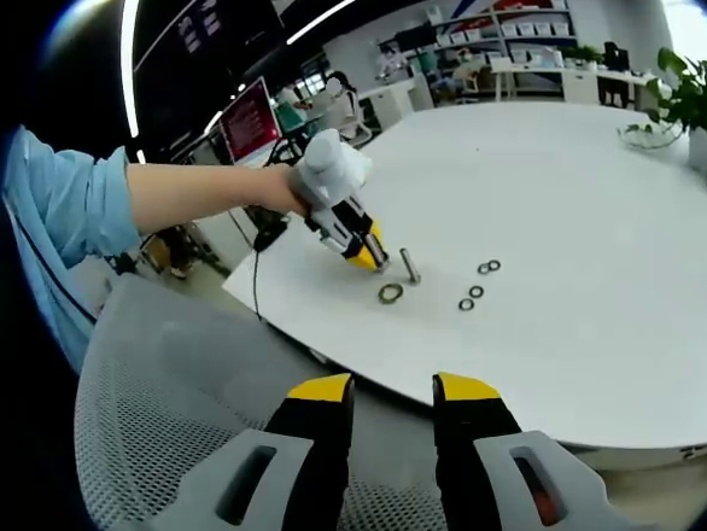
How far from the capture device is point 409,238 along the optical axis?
41.9 cm

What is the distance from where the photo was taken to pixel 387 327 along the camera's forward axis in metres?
0.313

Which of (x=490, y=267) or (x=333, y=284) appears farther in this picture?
(x=333, y=284)

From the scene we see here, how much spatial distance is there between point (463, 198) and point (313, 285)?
12.55 inches

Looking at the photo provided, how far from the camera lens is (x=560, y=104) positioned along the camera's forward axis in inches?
24.28

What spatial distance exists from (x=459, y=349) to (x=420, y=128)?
0.895 meters

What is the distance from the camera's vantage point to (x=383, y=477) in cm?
18.5

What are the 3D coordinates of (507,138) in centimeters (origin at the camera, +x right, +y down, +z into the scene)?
(41.3, -35.4, 54.3)

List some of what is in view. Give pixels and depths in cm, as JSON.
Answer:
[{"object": "white table", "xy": [582, 215], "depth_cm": 27.3}]

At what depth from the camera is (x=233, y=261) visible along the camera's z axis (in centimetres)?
231.9

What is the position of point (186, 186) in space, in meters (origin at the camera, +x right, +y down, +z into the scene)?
(-0.200, -0.091, 0.244)

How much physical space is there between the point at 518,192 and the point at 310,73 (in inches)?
213.08

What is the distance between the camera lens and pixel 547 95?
8.850 feet

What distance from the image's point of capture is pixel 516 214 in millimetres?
344

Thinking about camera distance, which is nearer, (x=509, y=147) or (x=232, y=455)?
(x=232, y=455)

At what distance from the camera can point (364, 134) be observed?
7.974 feet

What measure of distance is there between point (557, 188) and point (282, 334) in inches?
21.78
